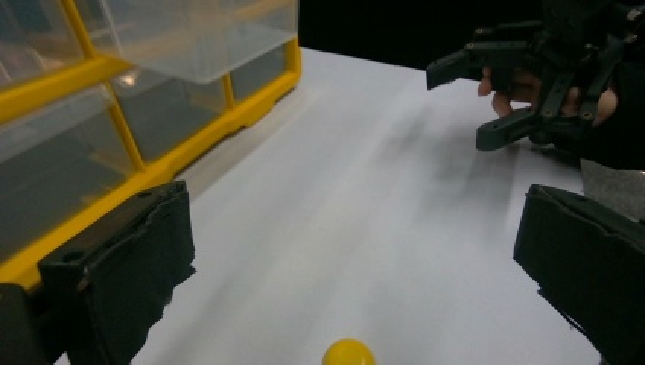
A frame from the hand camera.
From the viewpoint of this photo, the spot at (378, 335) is 203 millimeters away.
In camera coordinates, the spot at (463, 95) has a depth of 452 millimeters.
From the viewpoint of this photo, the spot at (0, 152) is 178 millimeters away.
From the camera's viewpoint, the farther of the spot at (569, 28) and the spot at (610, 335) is the spot at (569, 28).
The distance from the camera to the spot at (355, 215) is 281 millimeters.
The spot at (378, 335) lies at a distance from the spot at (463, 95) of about 365 millimeters.
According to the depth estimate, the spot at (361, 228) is 269 millimeters from the camera.
